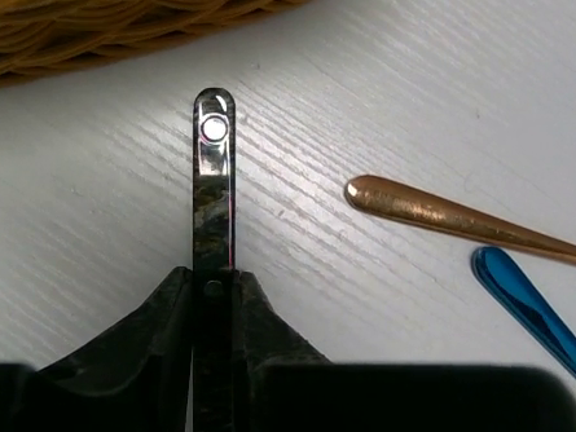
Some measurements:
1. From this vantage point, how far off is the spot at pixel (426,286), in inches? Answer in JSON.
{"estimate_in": 6.2}
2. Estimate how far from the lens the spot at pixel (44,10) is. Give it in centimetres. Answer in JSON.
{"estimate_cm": 9.9}
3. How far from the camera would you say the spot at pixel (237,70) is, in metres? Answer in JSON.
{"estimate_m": 0.150}
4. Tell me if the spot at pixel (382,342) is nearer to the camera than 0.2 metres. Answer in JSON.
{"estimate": true}
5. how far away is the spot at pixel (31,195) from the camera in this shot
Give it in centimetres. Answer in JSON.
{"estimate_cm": 14.2}
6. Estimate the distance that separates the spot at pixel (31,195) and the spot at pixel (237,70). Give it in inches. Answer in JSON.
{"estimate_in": 2.8}
